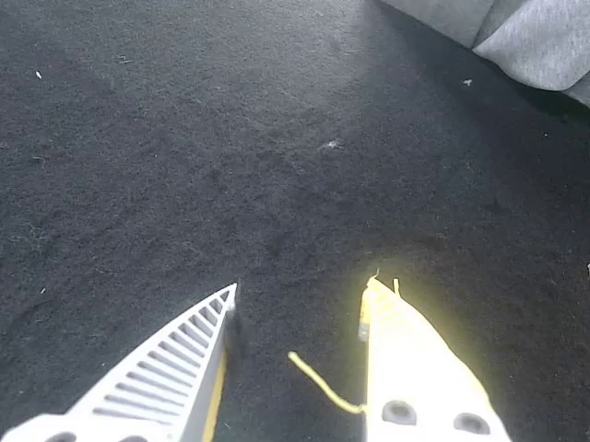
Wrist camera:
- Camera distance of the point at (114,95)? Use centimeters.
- 27.5 cm
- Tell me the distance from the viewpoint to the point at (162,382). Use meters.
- 0.088 m
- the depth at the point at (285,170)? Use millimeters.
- 263 mm
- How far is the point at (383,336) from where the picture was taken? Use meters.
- 0.104 m
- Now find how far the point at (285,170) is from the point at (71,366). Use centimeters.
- 15.5 cm
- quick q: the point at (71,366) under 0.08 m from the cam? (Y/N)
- N
